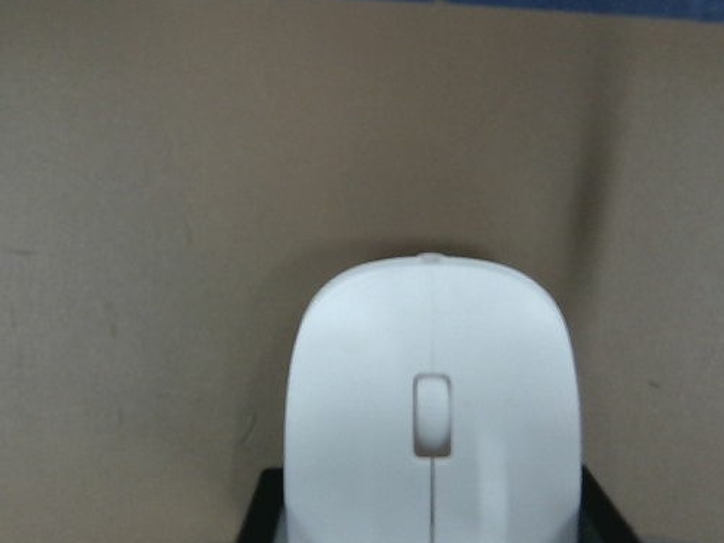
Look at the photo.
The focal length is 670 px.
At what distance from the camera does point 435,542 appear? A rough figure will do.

It's 0.13 m away.

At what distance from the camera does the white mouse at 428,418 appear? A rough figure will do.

It's 0.13 m away.

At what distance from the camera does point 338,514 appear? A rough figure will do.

It's 0.13 m away.

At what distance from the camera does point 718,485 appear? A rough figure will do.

It's 0.15 m away.

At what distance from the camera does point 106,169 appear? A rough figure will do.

It's 0.14 m away.

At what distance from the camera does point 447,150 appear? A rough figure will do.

It's 0.14 m away.

